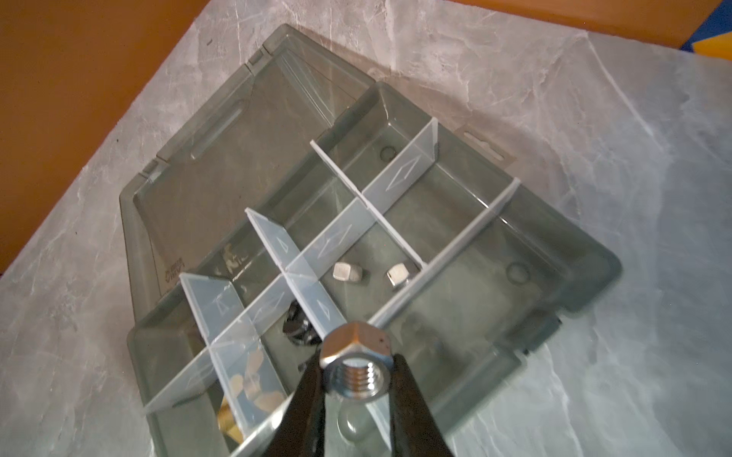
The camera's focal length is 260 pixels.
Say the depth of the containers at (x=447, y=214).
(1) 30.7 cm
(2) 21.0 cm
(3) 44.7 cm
(2)
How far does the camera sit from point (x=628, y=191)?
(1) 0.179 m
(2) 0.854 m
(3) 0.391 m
(1)
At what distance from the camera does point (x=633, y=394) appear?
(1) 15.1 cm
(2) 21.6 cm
(1)
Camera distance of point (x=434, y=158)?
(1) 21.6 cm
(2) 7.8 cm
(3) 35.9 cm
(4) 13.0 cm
(1)
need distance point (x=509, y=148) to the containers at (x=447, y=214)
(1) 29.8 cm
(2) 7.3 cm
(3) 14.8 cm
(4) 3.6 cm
(2)
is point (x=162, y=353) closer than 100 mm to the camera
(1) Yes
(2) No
(2)
